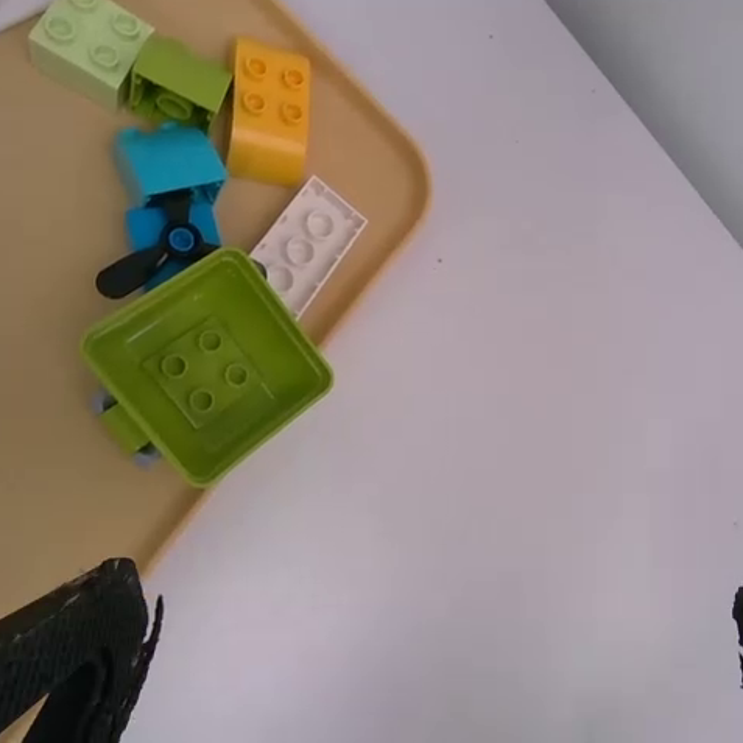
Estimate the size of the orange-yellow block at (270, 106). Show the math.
Actual size ~ 5.7 cm
Edge pixels: (265, 181), (274, 49)
Size in pixels = sqrt((274 - 265)**2 + (181 - 49)**2) = 132 px
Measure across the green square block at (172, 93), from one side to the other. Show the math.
Actual size ~ 3.0 cm
Edge pixels: (158, 122), (192, 54)
Size in pixels = sqrt((192 - 158)**2 + (122 - 54)**2) = 76 px
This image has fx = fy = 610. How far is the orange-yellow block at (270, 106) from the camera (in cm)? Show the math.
Distance = focal length * actual size / size in pixels = 610 * 5.7 / 132 = 26.3 cm
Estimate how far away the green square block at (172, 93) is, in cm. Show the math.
Distance = focal length * actual size / size in pixels = 610 * 3.0 / 76 = 24.1 cm
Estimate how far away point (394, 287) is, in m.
0.301
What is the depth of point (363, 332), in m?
0.291
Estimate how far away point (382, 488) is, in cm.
28.6
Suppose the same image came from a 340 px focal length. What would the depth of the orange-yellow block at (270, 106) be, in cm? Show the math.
Distance = focal length * actual size / size in pixels = 340 * 5.7 / 132 = 14.7 cm
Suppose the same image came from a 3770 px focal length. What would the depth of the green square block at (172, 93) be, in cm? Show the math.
Distance = focal length * actual size / size in pixels = 3770 * 3.0 / 76 = 148.8 cm
